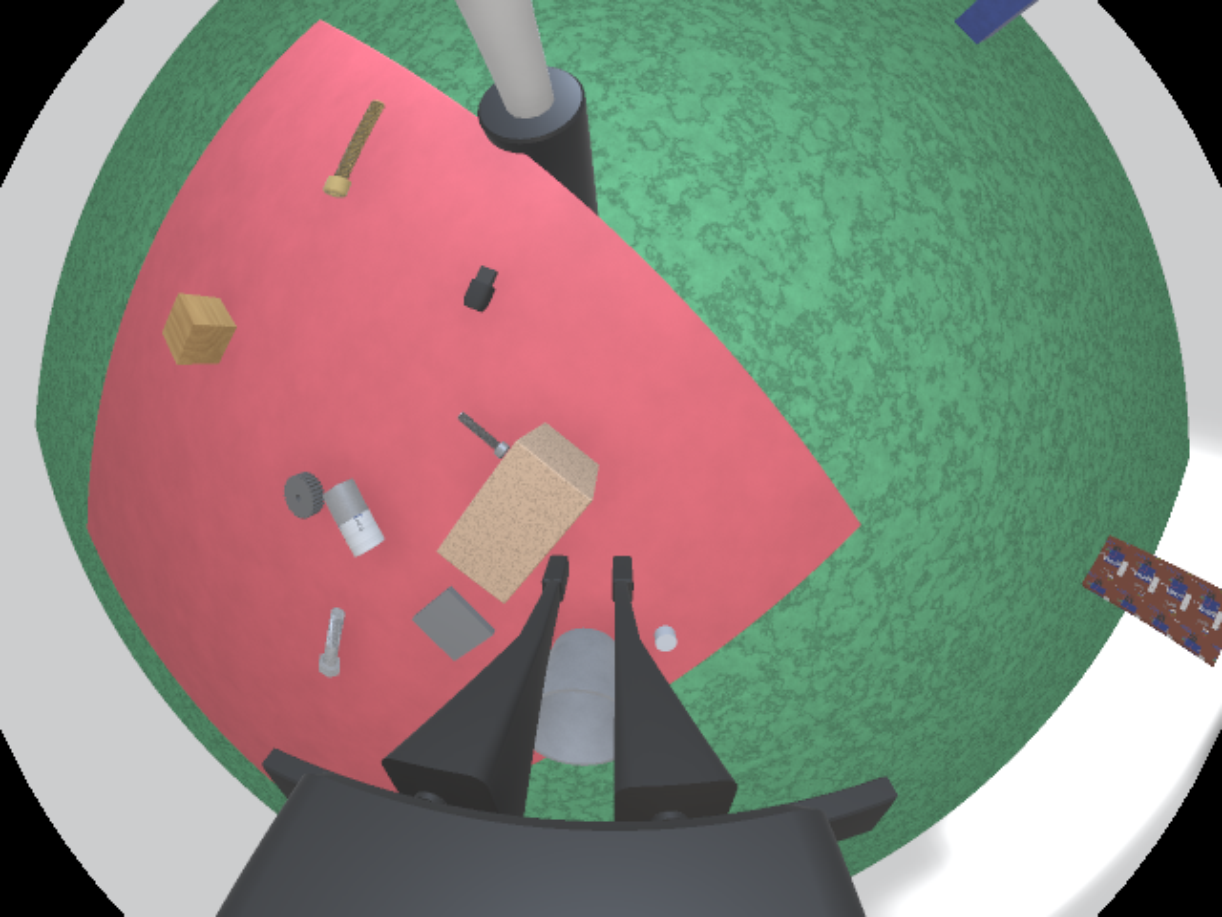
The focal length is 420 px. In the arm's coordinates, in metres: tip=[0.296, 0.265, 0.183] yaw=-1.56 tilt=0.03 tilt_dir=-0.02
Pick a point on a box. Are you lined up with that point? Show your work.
Box: pixel (522, 511)
Going straight down, the gripper lands at: (603, 470)
Error right in the image ≈ -0.043 m
Error up in the image ≈ -0.002 m
Image right, in the arm's axes = (cos(yaw), sin(yaw)) = (cos(-1.56), sin(-1.56)) = (0.011, -1.000)
Image up, in the arm's axes = (-sin(yaw), cos(yaw)) = (1.000, 0.011)
Move = error right × image right + error up × image up = -0.043 × (0.011, -1.000) + (-0.002) × (1.000, 0.011) = (-0.002, 0.043) m
New position = tip + move = (0.296, 0.265) + (-0.002, 0.043) = (0.294, 0.308) m
Length of the move = √((-0.002)² + 0.043²) = 0.043 m
Lined up (within 0.02 m)? 0.043 ≥ 0.02, so no
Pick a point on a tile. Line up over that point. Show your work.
Tile: pixel (453, 623)
Going straight down, the gripper lands at: (603, 470)
Error right in the image ≈ -0.139 m
Error up in the image ≈ -0.142 m
Image right, in the arm's axes = (cos(yaw), sin(yaw)) = (cos(-1.56), sin(-1.56)) = (0.011, -1.000)
Image up, in the arm's axes = (-sin(yaw), cos(yaw)) = (1.000, 0.011)
Move = error right × image right + error up × image up = -0.139 × (0.011, -1.000) + (-0.142) × (1.000, 0.011) = (-0.144, 0.137) m
New position = tip + move = (0.296, 0.265) + (-0.144, 0.137) = (0.152, 0.402) m
Length of the move = √((-0.144)² + 0.137²) = 0.199 m
Lined up before the move (within 0.02 m)? 0.199 ≥ 0.02, so no
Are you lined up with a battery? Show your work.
Battery: pixel (354, 516)
Going straight down, the gripper lands at: (603, 470)
Error right in the image ≈ -0.209 m
Error up in the image ≈ -0.034 m
Image right, in the arm's axes = (cos(yaw), sin(yaw)) = (cos(-1.56), sin(-1.56)) = (0.011, -1.000)
Image up, in the arm's axes = (-sin(yaw), cos(yaw)) = (1.000, 0.011)
Move = error right × image right + error up × image up = -0.209 × (0.011, -1.000) + (-0.034) × (1.000, 0.011) = (-0.036, 0.209) m
New position = tip + move = (0.296, 0.265) + (-0.036, 0.209) = (0.260, 0.474) m
Length of the move = √((-0.036)² + 0.209²) = 0.212 m
Lined up (within 0.02 m)? 0.212 ≥ 0.02, so no
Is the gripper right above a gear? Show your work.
Gear: pixel (304, 495)
Going straight down, the gripper lands at: (603, 470)
Error right in the image ≈ -0.275 m
Error up in the image ≈ -0.021 m
Image right, in the arm's axes = (cos(yaw), sin(yaw)) = (cos(-1.56), sin(-1.56)) = (0.011, -1.000)
Image up, in the arm's axes = (-sin(yaw), cos(yaw)) = (1.000, 0.011)
Move = error right × image right + error up × image up = -0.275 × (0.011, -1.000) + (-0.021) × (1.000, 0.011) = (-0.024, 0.275) m
New position = tip + move = (0.296, 0.265) + (-0.024, 0.275) = (0.272, 0.540) m
Length of the move = √((-0.024)² + 0.275²) = 0.276 m
Lined up (within 0.02 m)? 0.276 ≥ 0.02, so no
